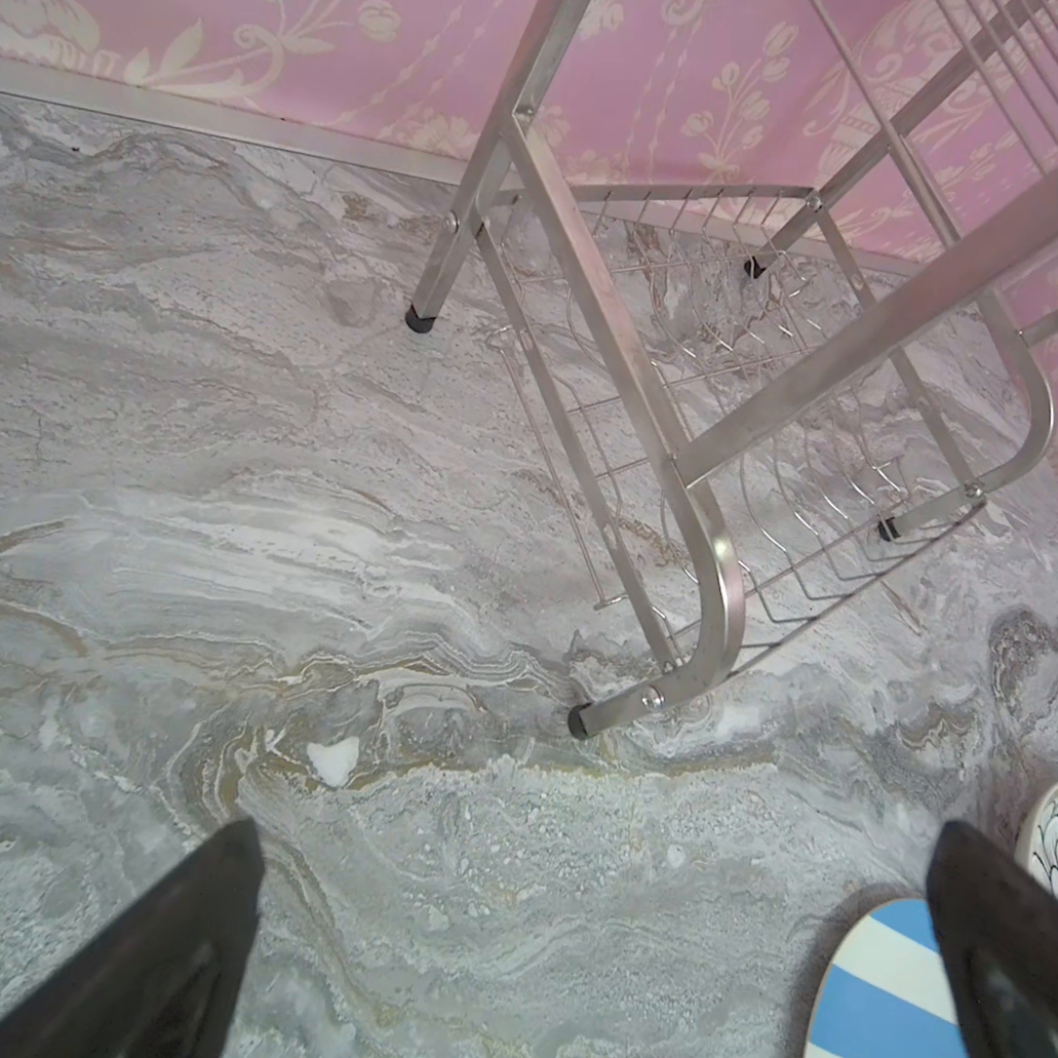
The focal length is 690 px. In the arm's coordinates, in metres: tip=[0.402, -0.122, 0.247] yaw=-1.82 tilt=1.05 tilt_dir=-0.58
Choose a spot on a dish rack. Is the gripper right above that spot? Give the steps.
Dish rack: at (789, 522)
Spot straight below the gripper: (297, 868)
Gap right in the picture ≈ 0.295 m
Gap up in the picture ≈ 0.200 m
Picture right, in the arm's axes = (cos(yaw), sin(yaw)) = (cos(-1.82), sin(-1.82)) = (-0.247, -0.969)
Picture up, in the arm's axes = (-sin(yaw), cos(yaw)) = (0.969, -0.247)
Move = gap right × picture right + gap up × picture up = 0.295 × (-0.247, -0.969) + 0.200 × (0.969, -0.247) = (0.121, -0.335) m
New position = tip + move = (0.402, -0.122) + (0.121, -0.335) = (0.523, -0.457) m
Distance to move = √(0.121² + (-0.335)²) = 0.356 m
Lined up (within 0.02 m)? 0.356 ≥ 0.02, so no
